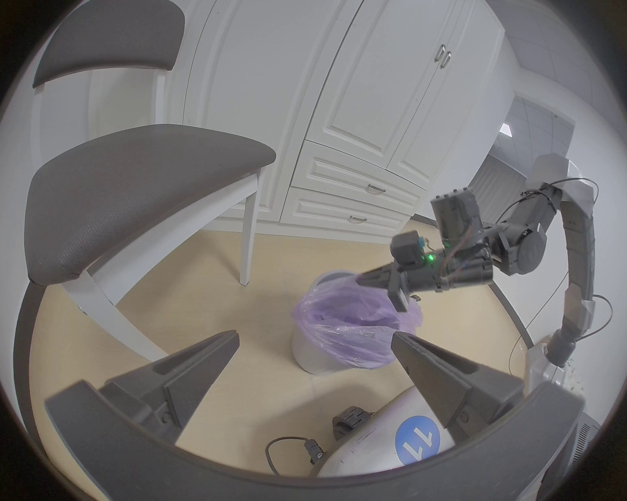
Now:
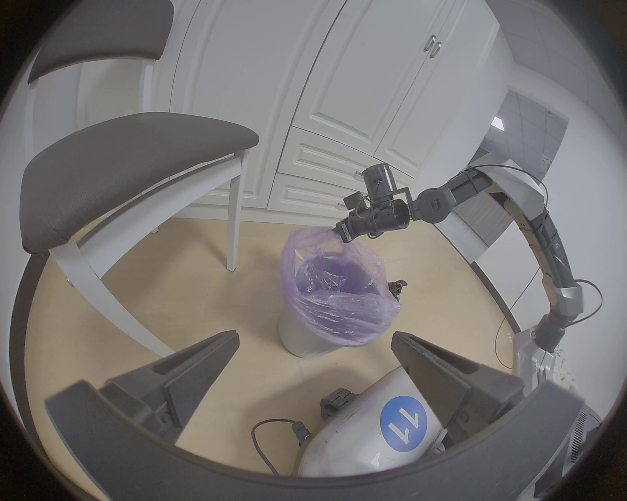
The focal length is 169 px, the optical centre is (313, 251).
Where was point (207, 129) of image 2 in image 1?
[224, 145]
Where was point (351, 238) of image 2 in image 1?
moved
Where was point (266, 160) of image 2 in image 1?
[280, 174]
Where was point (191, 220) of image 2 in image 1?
[204, 232]
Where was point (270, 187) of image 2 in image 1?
[284, 201]
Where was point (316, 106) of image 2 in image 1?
[330, 120]
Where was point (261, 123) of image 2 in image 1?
[275, 136]
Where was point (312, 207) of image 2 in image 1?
[324, 220]
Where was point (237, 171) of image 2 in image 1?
[254, 188]
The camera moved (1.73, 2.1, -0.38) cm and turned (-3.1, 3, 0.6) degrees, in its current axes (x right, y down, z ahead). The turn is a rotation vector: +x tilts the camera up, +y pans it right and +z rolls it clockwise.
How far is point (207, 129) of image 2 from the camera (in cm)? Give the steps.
Match in image 1: (224, 145)
Lens distortion: too large to triangulate
Depth ≈ 20.7 cm
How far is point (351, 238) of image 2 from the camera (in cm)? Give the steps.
Match in image 1: it moved, so can't triangulate
Depth ≈ 38.0 cm
